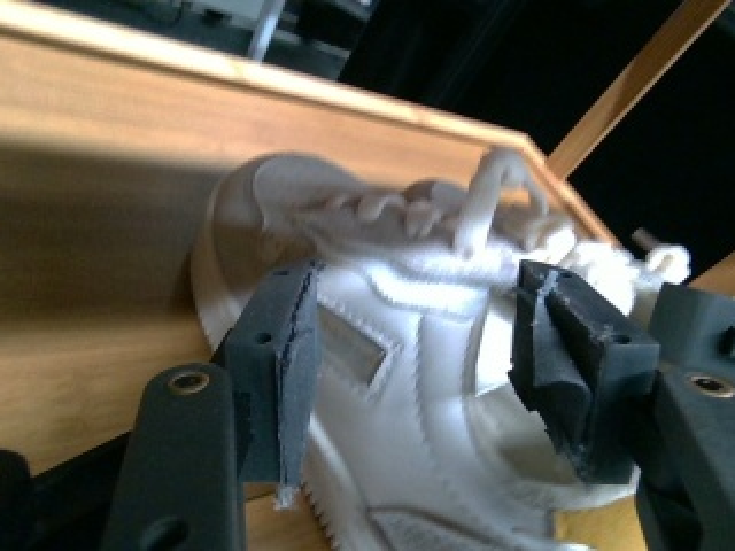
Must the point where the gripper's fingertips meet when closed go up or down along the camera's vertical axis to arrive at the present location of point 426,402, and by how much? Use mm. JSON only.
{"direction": "down", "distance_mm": 18}

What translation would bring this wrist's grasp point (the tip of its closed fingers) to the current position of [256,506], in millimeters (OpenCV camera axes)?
(-38, 47, 4)

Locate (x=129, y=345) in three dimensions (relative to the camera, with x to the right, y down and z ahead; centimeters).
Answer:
(-6.3, 1.9, 13.2)

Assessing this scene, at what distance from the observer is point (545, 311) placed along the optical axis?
8.7 centimetres

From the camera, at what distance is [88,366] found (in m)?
0.123

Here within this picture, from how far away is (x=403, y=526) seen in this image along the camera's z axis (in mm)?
103

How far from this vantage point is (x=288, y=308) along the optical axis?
0.260 ft

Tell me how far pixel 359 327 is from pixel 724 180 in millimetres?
1116

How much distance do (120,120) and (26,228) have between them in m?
0.065

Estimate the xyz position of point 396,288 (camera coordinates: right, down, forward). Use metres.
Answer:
(0.006, 0.003, 0.109)

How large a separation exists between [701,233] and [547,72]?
515 millimetres

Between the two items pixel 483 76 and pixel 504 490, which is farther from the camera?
pixel 483 76

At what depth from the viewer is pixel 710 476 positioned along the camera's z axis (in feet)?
0.169

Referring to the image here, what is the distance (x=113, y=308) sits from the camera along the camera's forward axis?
0.137 metres

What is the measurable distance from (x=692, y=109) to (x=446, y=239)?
1111mm

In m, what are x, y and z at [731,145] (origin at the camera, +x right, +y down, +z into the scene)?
(0.697, -0.248, 0.933)

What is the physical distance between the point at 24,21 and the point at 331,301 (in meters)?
0.187

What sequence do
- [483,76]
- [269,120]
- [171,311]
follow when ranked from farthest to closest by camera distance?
[483,76], [269,120], [171,311]

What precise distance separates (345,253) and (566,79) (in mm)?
1247

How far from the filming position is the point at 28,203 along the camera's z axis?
145 millimetres

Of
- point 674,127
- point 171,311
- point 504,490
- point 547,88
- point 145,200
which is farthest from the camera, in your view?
point 547,88

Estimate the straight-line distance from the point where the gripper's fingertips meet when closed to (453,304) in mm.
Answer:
9

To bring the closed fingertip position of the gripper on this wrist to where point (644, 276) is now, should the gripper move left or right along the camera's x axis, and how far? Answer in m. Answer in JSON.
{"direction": "right", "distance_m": 0.083}

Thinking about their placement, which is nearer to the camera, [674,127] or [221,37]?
[674,127]

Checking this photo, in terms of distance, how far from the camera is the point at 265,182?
145mm

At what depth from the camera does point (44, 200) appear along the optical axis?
0.148 metres

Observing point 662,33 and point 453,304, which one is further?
point 662,33
